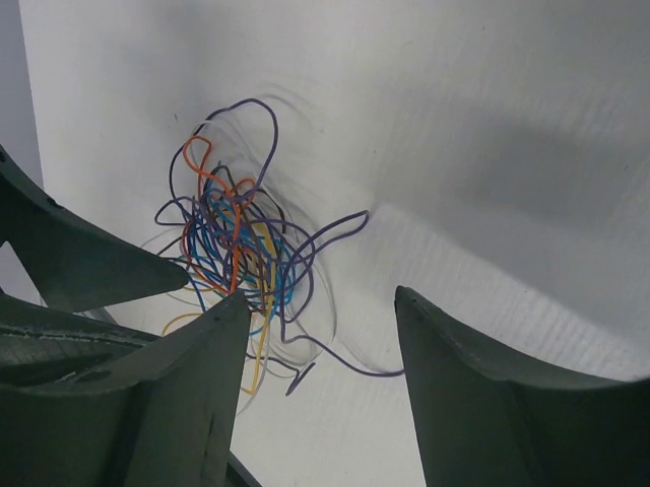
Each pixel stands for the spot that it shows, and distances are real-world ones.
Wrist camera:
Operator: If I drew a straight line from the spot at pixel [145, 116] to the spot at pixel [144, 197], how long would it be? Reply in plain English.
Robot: Estimated: 7.1 centimetres.
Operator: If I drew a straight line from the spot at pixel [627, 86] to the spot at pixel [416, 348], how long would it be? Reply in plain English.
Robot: Estimated: 10.6 centimetres.
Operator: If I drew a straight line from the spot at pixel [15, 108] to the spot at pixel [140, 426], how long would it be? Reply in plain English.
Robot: Estimated: 60.0 centimetres.
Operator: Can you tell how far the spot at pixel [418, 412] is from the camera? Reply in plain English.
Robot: About 11.5 centimetres.
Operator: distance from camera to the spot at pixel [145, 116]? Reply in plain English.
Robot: I'd say 31.1 centimetres.
